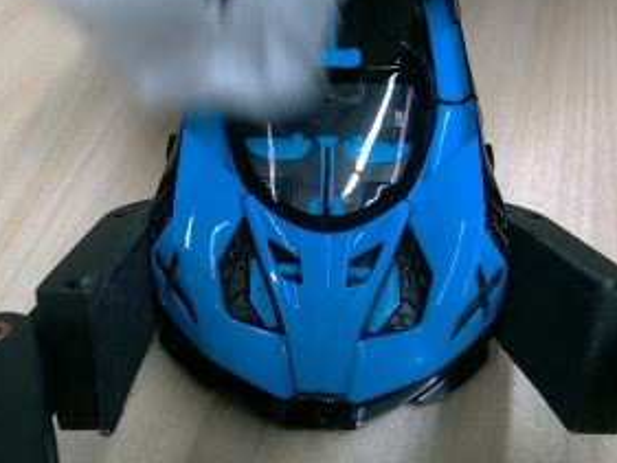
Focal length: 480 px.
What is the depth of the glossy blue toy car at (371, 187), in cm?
8.4
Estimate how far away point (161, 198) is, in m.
0.086
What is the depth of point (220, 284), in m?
0.077
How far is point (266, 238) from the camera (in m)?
0.079
